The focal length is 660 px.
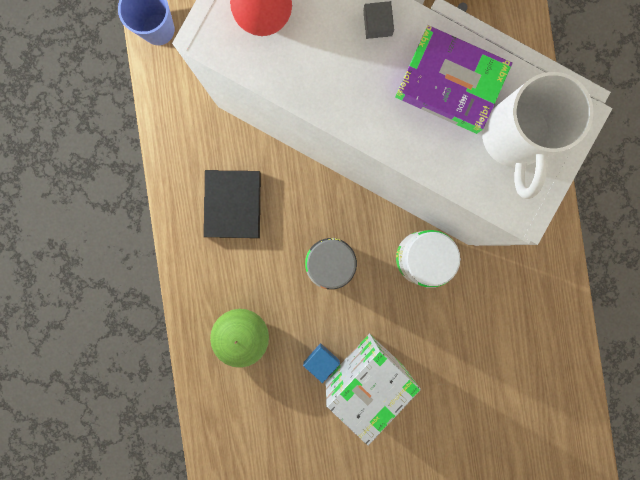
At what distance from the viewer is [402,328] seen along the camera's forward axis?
94.6 centimetres

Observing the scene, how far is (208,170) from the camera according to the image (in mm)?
927

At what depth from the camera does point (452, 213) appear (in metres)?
0.75

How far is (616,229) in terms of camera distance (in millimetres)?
1635

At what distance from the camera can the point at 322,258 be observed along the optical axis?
80.2 cm

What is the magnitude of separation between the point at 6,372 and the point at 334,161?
118.5cm

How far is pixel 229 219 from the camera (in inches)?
36.44

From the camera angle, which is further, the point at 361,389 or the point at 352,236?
the point at 352,236

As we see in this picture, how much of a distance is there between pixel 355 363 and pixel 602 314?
1.01 m

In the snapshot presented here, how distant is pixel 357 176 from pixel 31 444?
1217 mm

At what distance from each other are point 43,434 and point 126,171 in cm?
67.5

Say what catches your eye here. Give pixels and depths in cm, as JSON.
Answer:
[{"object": "jar", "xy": [331, 263], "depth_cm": 80.2}, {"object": "cup", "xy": [148, 19], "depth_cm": 94.8}]

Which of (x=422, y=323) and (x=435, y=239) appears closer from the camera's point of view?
(x=435, y=239)

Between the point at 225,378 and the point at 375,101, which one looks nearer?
the point at 375,101

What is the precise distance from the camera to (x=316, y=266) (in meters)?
0.80

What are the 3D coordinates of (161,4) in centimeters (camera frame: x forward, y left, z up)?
(91.0, 21.7, 32.2)

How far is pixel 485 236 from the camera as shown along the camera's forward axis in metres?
0.78

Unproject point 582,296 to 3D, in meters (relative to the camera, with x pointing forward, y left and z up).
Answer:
(0.947, -0.374, -0.080)
